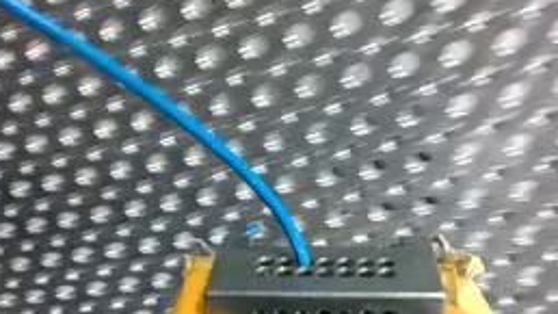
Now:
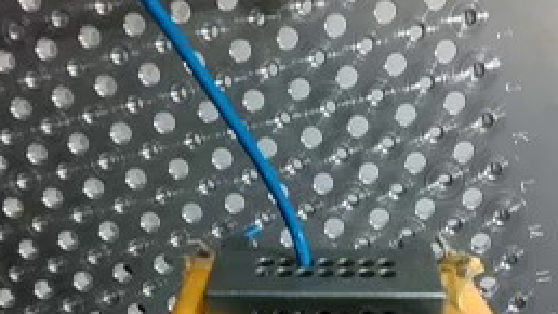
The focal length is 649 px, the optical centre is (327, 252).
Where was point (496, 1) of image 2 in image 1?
out of view
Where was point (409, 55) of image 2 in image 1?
out of view
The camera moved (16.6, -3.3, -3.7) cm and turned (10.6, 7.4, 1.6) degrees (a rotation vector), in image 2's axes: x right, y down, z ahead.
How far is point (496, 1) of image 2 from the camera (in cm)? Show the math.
Same point in image 1: out of view, so can't triangulate
Depth by eye ≈ 27.5 cm
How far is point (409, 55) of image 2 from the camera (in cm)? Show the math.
Same point in image 1: out of view, so can't triangulate
Depth by eye ≈ 28.2 cm
